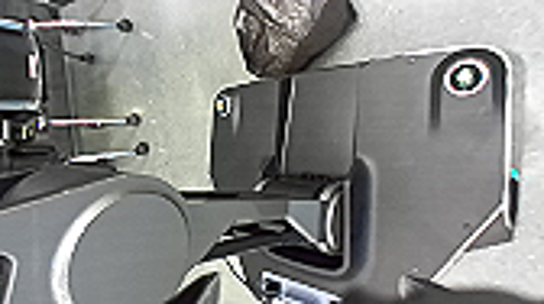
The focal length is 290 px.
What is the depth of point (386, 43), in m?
0.775
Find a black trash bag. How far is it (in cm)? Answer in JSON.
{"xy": [286, 27], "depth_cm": 75.2}
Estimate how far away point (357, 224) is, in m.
0.523
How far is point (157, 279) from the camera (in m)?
0.255
